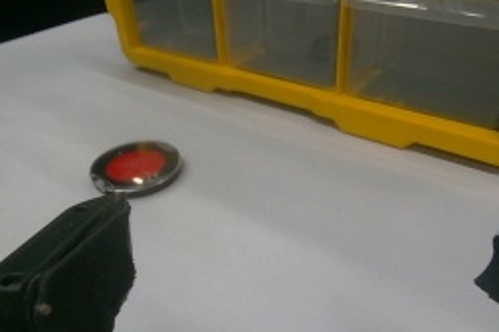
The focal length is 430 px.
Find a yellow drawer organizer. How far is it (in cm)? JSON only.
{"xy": [400, 46], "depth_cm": 28.6}
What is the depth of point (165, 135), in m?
0.34
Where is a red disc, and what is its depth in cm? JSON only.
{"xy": [137, 165], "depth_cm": 29.5}
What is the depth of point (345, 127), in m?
0.33
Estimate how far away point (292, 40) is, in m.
0.33
